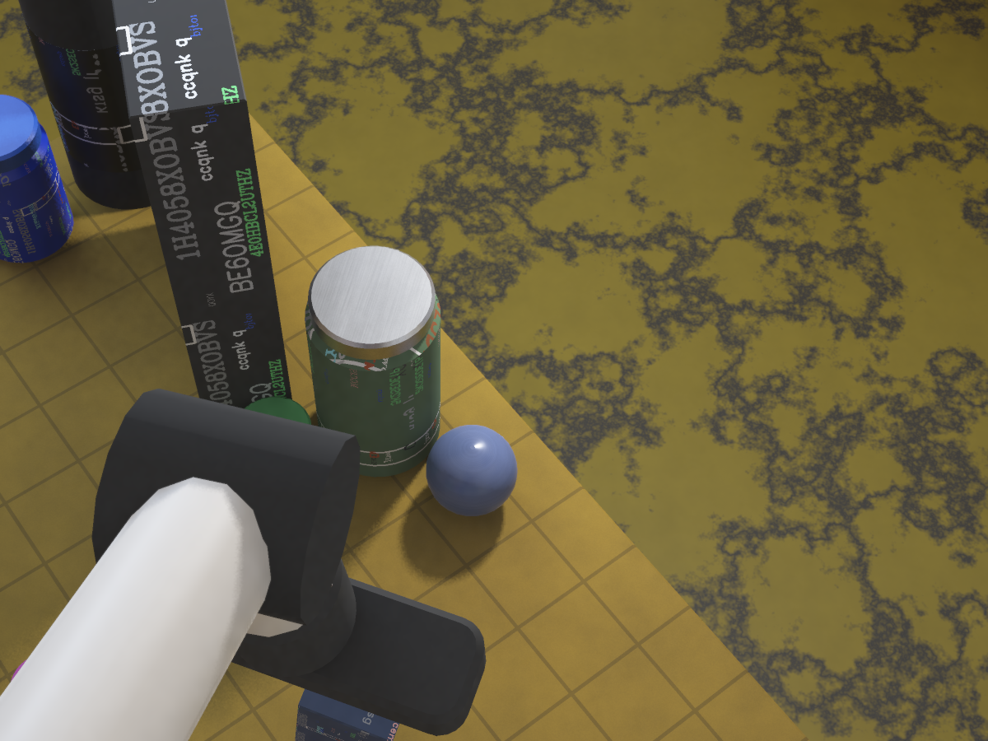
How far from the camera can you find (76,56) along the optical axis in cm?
92.4

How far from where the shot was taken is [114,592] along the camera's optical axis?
0.356 metres

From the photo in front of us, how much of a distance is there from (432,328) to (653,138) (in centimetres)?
126.9

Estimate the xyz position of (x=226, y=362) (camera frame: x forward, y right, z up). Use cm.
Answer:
(87.1, -15.7, 0.5)

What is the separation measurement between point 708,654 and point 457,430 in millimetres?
201

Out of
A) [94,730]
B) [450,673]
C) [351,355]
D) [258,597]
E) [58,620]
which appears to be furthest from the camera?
[351,355]

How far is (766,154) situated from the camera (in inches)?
80.39

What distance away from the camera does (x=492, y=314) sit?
1878mm

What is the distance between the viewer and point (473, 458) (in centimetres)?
88.4

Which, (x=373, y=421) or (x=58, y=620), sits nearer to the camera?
(x=58, y=620)

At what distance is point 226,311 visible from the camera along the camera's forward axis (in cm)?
83.0

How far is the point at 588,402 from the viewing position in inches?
71.33

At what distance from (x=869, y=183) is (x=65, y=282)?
130.4cm

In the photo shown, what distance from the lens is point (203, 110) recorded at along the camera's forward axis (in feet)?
2.286

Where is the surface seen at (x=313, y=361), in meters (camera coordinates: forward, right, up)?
(0.859, -0.105, 0.005)

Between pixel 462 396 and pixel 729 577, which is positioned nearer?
pixel 462 396

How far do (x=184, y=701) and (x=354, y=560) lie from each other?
561 mm
